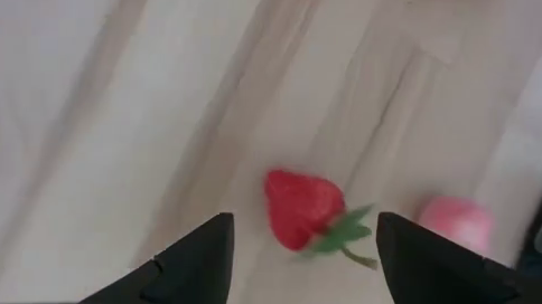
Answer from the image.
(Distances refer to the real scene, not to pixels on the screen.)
Input: What's the spatial distance between the point at (522, 30) and the point at (189, 1)? Round it.
Output: 16 cm
Input: What's the spatial distance between the point at (263, 222) and the point at (259, 143)? Round it.
Output: 3 cm
Input: What's the spatial distance between the point at (214, 125) and the point at (59, 244)? Round it.
Output: 7 cm
Input: How far into the scene is the point at (259, 143), counting from the camera? Round it.
Output: 15 cm
Input: What's the depth of the point at (263, 222) in this frame? Round it.
Output: 16 cm
Input: From where this photo was taken, how far away is the point at (189, 1)? Round it.
Output: 14 cm
Input: What's the distance to the point at (522, 30) from the camera position? Round it.
Output: 18 cm
